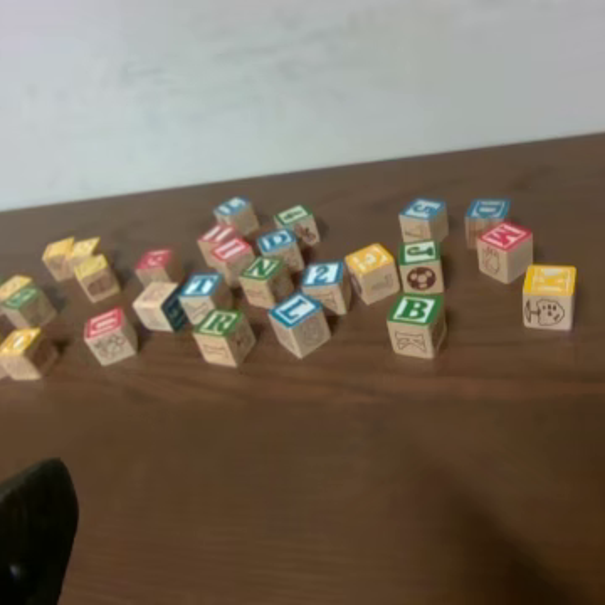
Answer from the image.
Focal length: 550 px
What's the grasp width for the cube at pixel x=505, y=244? Roughly 3.8 cm.
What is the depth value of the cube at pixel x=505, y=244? Roughly 39.3 cm.
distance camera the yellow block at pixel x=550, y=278 Roughly 35.3 cm.
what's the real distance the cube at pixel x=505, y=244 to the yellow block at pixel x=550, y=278 Roughly 5.1 cm.
